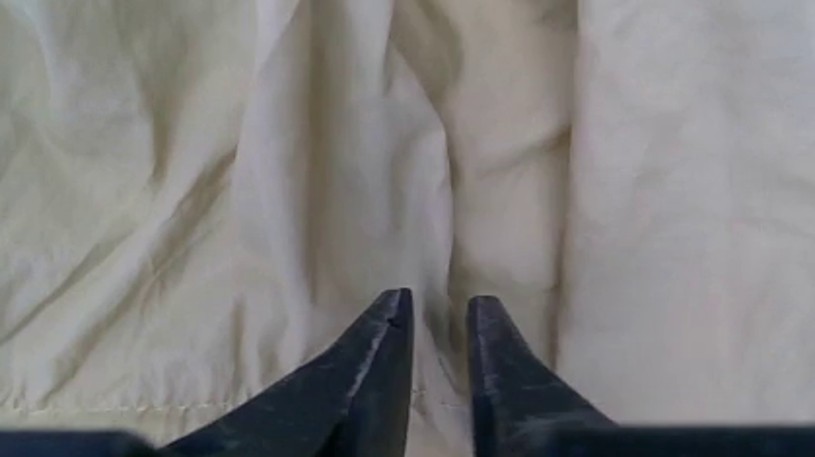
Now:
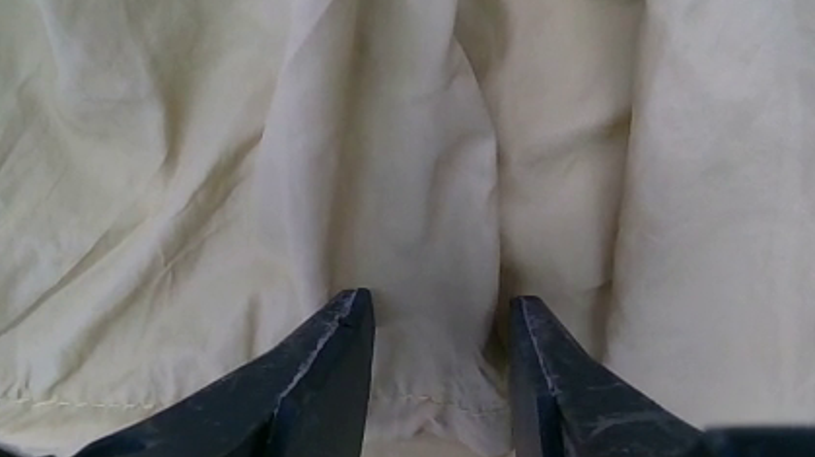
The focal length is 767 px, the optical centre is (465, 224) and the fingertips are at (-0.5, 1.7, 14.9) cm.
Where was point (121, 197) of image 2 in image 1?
[111, 209]
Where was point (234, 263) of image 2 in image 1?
[219, 268]
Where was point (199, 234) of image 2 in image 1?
[185, 241]
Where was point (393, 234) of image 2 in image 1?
[362, 236]
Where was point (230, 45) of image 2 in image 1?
[213, 63]
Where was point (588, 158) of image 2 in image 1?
[535, 168]
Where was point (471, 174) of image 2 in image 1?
[425, 176]
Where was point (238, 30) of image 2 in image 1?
[219, 48]
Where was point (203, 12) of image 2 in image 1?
[187, 33]
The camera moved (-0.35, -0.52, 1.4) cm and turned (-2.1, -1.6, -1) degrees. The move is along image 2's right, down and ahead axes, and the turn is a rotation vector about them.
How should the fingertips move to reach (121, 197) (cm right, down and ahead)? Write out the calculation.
Match in image 1: (111, 209)
Lens distortion: small
Corrected for the turn = (111, 209) rotated by (2.1, 1.6, 1) degrees = (137, 175)
Shift in y = 175 - 197 = -22 px
Pixels from centre = 175 - 224 = -49 px
Depth = (focal length × move down - pixels from centre × move ahead) / shift = (767 × (-0.52) - (-49) × 1.4) / (-22) = (-398.84 - (-68.6)) / (-22) = -330.24 / (-22) = 15.0 cm
Right of the camera = (x - centre x) × depth / focal length = (121 - 465) × 15.0 / 767 = -6.7 cm
Down from the camera = (y - centre y) × depth / focal length = (197 - 224) × 15.0 / 767 = -0.5 cm
Offset = (right, down, depth) - fingertips = (-6.7, -0.5, 15.0) - (-0.5, 1.7, 14.9) = (-6.2, -2.2, 0.1) cm
Between the fingers? no
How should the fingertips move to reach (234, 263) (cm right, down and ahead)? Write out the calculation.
Match in image 1: (219, 268)
Lens distortion: small
Corrected for the turn = (219, 268) rotated by (2.1, 1.6, 1) degrees = (242, 236)
Shift in y = 236 - 263 = -27 px
Pixels from centre = 236 - 224 = 12 px
Depth = (focal length × move down - pixels from centre × move ahead) / shift = (767 × (-0.52) - 12 × 1.4) / (-27) = (-398.84 - 16.8) / (-27) = -415.64 / (-27) = 15.4 cm
Right of the camera = (x - centre x) × depth / focal length = (234 - 465) × 15.4 / 767 = -4.6 cm
Down from the camera = (y - centre y) × depth / focal length = (263 - 224) × 15.4 / 767 = 0.8 cm
Offset = (right, down, depth) - fingertips = (-4.6, 0.8, 15.4) - (-0.5, 1.7, 14.9) = (-4.1, -0.9, 0.5) cm
Between the fingers? maybe
